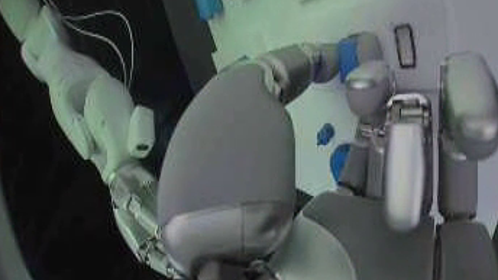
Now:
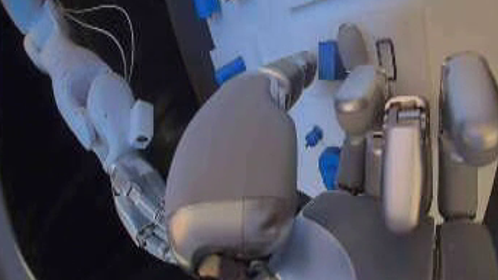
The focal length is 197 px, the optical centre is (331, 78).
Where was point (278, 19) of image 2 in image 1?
[286, 13]
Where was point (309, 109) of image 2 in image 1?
[318, 106]
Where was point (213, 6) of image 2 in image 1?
[215, 6]
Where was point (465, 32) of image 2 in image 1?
[484, 15]
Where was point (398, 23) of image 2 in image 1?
[416, 9]
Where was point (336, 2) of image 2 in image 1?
out of view
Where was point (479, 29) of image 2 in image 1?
out of view
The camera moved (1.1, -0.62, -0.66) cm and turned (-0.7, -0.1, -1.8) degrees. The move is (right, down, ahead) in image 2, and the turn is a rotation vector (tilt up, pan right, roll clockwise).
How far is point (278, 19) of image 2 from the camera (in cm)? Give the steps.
Same point in image 1: (286, 13)
Lens distortion: too large to triangulate
Depth ≈ 18.2 cm
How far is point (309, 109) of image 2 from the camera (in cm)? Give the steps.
Same point in image 1: (318, 106)
Lens distortion: too large to triangulate
Depth ≈ 20.5 cm
